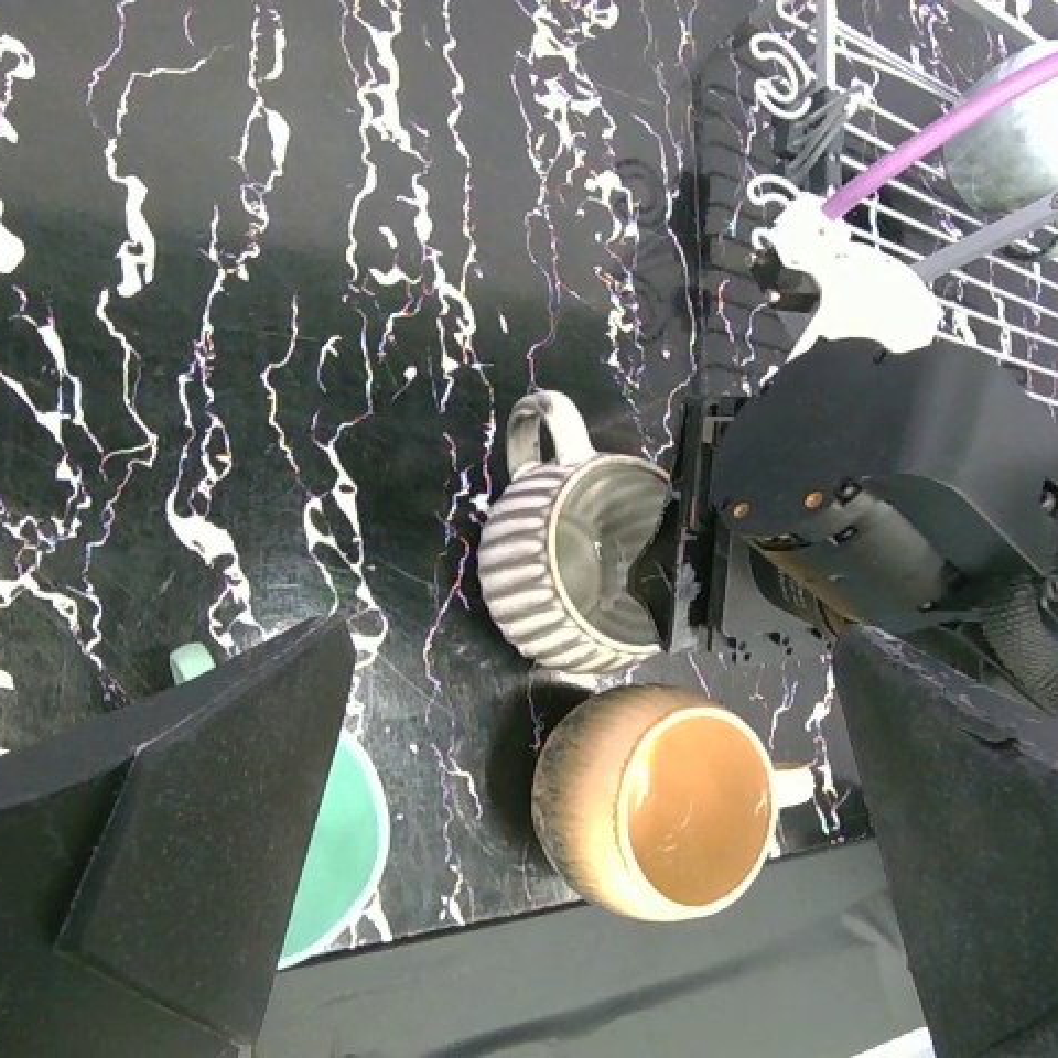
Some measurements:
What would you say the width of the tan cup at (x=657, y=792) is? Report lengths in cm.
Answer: 10.7 cm
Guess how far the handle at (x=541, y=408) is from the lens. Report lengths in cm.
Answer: 37.4 cm
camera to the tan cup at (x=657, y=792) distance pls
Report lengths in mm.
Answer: 407 mm
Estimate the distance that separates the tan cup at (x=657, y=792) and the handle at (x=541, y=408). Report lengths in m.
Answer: 0.187 m
